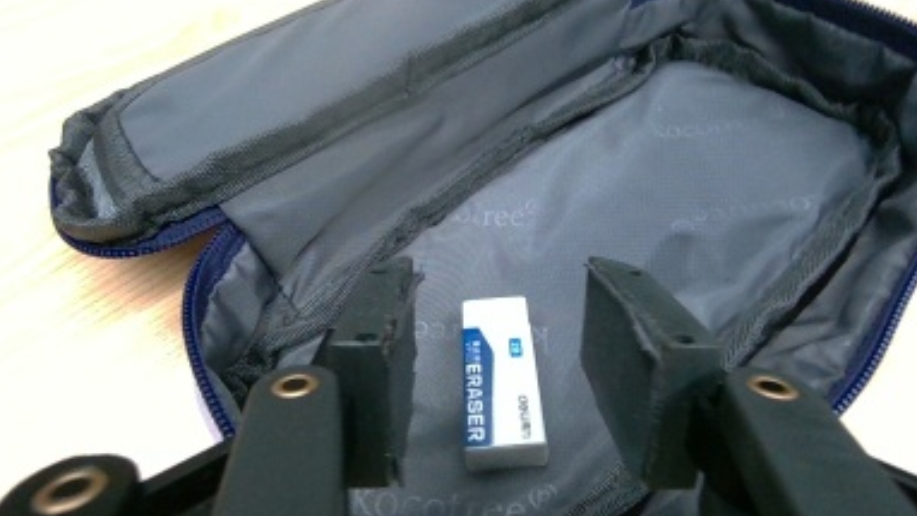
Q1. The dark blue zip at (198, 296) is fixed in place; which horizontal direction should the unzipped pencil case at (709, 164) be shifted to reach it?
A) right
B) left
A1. B

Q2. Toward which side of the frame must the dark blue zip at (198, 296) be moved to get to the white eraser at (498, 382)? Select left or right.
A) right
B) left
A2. A

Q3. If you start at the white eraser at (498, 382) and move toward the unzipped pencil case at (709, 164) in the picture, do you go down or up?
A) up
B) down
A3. A

